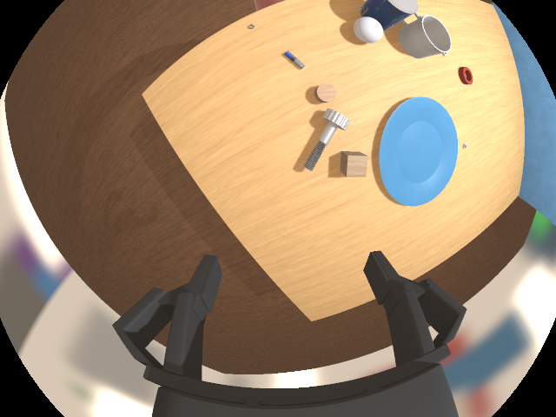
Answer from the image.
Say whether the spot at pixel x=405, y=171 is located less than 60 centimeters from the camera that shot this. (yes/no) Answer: yes
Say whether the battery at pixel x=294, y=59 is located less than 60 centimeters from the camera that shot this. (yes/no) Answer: yes
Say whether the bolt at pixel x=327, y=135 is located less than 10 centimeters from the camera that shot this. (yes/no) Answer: no
